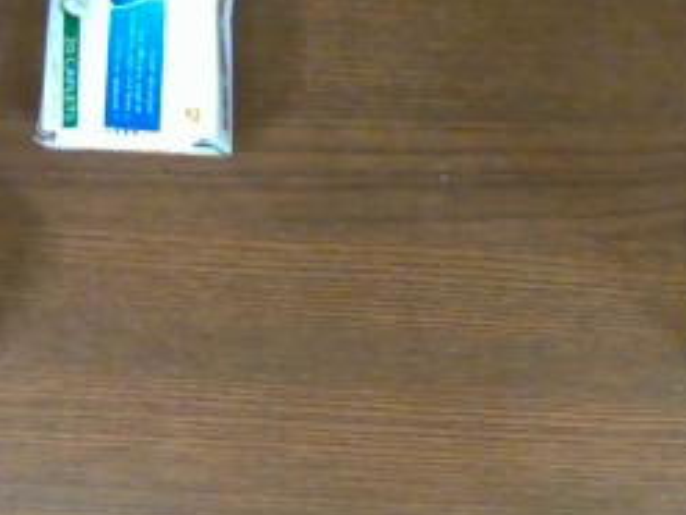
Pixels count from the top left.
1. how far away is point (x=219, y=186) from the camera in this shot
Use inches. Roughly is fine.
11 in
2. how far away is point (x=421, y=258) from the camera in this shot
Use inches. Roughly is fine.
11 in
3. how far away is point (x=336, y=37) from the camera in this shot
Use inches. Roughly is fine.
11 in
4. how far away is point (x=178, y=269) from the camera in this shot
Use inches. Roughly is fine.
11 in
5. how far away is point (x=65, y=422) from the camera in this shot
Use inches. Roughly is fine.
11 in
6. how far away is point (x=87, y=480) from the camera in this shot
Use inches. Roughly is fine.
11 in
